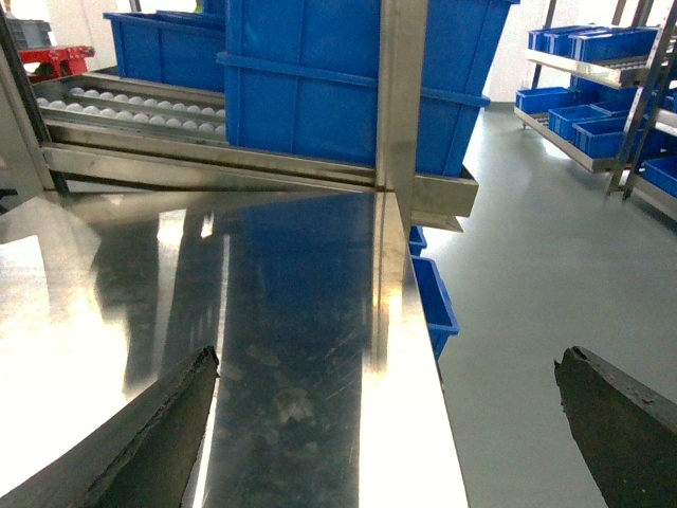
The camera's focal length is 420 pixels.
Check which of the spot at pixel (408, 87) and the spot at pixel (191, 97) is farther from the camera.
the spot at pixel (191, 97)
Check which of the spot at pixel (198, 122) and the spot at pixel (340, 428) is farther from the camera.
the spot at pixel (198, 122)
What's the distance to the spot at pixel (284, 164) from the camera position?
30.6 in
